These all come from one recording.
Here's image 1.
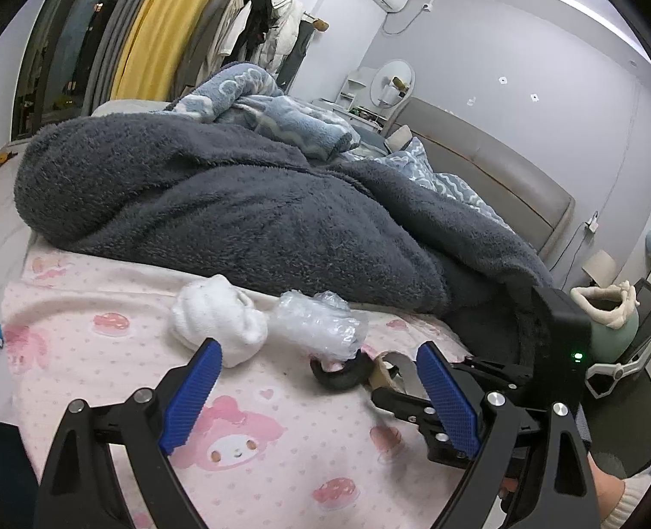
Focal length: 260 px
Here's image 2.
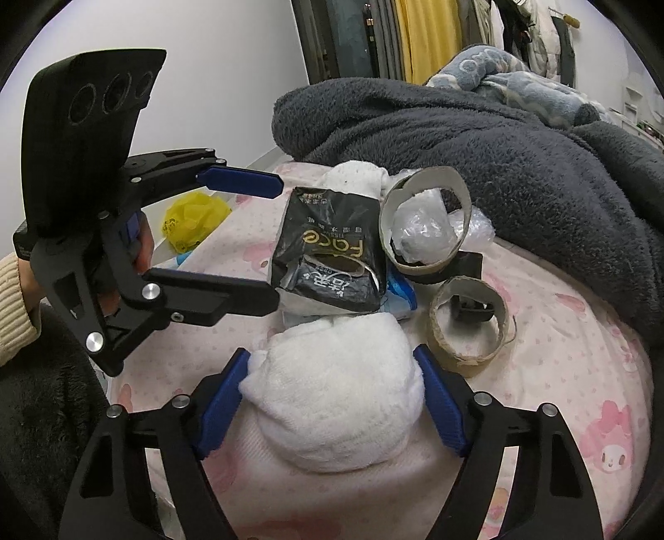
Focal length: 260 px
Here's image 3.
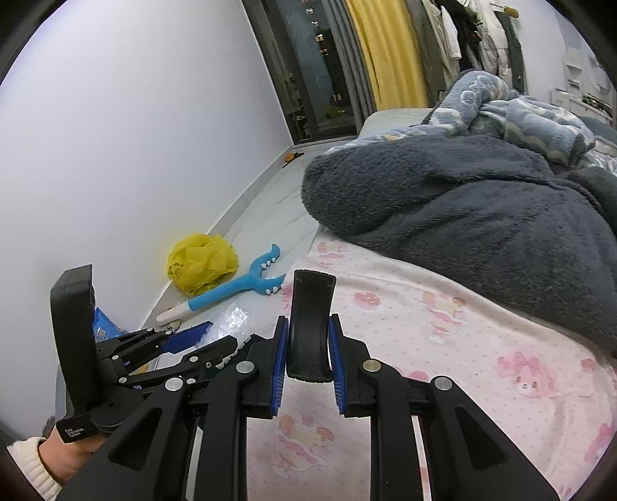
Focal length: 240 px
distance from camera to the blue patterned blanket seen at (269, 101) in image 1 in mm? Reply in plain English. The distance between the lens and the blue patterned blanket seen at (269, 101) in image 1 is 471mm.
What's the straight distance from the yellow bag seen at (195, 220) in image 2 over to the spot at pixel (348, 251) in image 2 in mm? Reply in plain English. The actual distance between the yellow bag seen at (195, 220) in image 2 and the spot at pixel (348, 251) in image 2 is close to 1063mm.
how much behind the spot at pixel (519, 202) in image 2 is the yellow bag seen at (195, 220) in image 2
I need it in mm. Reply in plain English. The depth gap between the spot at pixel (519, 202) in image 2 and the farther yellow bag seen at (195, 220) in image 2 is 823mm.
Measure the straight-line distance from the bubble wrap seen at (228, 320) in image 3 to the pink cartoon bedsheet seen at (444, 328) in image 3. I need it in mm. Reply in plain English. The bubble wrap seen at (228, 320) in image 3 and the pink cartoon bedsheet seen at (444, 328) in image 3 sit about 206mm from each other.
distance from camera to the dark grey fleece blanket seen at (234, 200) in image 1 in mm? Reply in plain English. The depth of the dark grey fleece blanket seen at (234, 200) in image 1 is 219mm.
